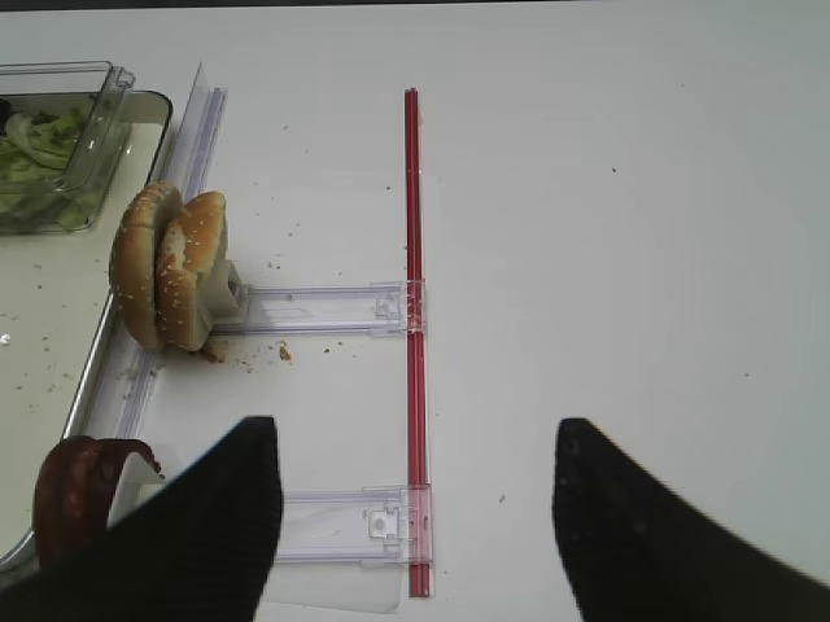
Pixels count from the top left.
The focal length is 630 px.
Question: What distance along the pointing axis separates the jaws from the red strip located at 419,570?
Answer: Roughly 14.2 centimeters.

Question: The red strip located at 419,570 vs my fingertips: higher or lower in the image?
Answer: Lower.

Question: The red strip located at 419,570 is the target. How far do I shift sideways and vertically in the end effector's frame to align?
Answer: Right 0.2 centimeters, then down 17.0 centimeters.

